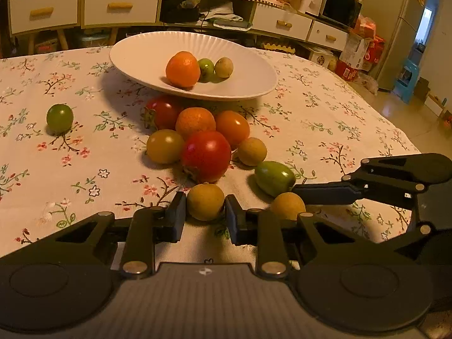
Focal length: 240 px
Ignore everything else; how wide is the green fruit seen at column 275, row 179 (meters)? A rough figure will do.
about 0.03 meters

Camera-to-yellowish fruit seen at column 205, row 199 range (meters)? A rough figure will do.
about 0.15 meters

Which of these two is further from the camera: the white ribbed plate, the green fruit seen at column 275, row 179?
the white ribbed plate

